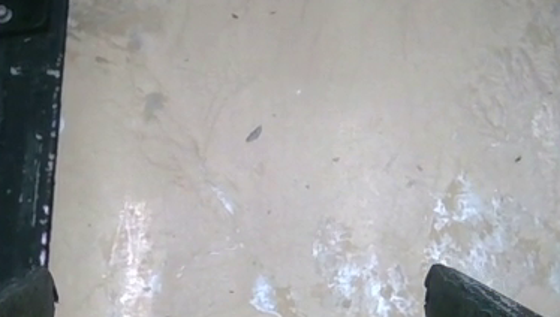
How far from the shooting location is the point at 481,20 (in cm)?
46.1

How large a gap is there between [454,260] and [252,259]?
0.397ft

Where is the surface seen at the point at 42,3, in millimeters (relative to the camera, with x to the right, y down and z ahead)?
(-184, -120, 501)

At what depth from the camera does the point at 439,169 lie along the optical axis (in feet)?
1.361

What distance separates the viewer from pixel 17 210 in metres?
0.432

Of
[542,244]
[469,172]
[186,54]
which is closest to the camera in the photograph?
[542,244]

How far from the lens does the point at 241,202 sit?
41.9 cm

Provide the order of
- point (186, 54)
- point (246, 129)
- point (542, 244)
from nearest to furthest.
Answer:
point (542, 244) → point (246, 129) → point (186, 54)

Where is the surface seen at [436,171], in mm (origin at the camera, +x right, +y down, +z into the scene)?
(97, 9, 414)

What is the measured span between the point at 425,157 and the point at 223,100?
0.466ft

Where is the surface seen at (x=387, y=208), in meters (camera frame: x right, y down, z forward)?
(0.066, 0.032, 0.407)

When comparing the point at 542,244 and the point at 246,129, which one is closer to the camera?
the point at 542,244

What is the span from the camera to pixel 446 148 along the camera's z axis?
42.1 cm

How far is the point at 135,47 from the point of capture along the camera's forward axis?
1.595 feet

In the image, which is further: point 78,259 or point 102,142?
point 102,142

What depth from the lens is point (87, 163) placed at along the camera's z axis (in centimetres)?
44.6

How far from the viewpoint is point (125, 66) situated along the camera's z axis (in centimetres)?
47.9

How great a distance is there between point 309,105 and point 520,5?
0.162 metres

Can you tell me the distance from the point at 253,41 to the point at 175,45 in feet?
0.190

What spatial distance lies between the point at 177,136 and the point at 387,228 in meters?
0.155

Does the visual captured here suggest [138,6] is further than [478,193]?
Yes

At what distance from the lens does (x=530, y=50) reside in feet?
1.465

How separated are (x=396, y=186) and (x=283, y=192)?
2.78 inches
